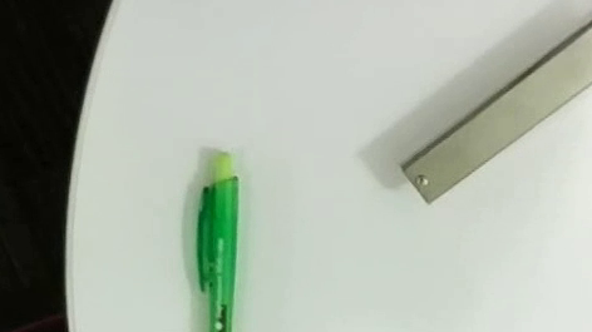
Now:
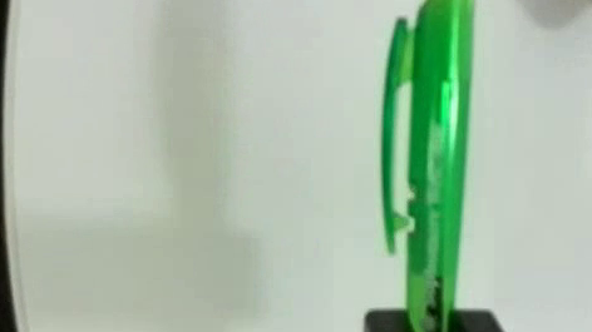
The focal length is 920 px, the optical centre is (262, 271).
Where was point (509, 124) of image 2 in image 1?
[370, 240]
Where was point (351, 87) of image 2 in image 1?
[276, 215]
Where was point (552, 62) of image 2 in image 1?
[395, 206]
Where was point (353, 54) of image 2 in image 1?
[277, 197]
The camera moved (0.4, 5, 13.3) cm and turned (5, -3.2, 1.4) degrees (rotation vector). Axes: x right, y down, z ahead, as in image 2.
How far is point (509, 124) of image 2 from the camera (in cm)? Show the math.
Same point in image 1: (370, 240)
Lens distortion: small
Without the rotation = (370, 240) rotated by (-5, 3.2, -1.4) degrees = (423, 317)
Shift in y = 317 − 124 = 193 px
Pixels from centre = 317 − 271 = 46 px
Depth = (focal length × move down − pixels from centre × move ahead) / shift = (920 × 5 − 46 × 13.3) / 193 = (4600 − 611.8) / 193 = 3988.2 / 193 = 20.7 cm
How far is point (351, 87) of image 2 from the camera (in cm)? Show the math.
Same point in image 1: (276, 215)
Lens distortion: small
Without the rotation = (276, 215) rotated by (-5, 3.2, -1.4) degrees = (327, 294)
Shift in y = 294 − 87 = 207 px
Pixels from centre = 294 − 271 = 23 px
Depth = (focal length × move down − pixels from centre × move ahead) / shift = (920 × 5 − 23 × 13.3) / 207 = (4600 − 305.9) / 207 = 4294.1 / 207 = 20.7 cm
